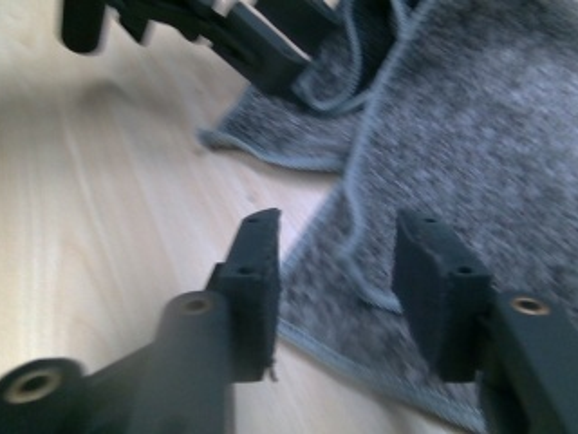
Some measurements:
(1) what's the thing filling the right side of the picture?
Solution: It's a folded grey cloth with blue-grey stitched edges.
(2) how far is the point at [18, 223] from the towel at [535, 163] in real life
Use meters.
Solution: Close to 0.213 m.
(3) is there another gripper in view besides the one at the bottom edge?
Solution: Yes, part of another black gripper shows at the top left.
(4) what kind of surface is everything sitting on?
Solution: It's a light wood-grain surface.
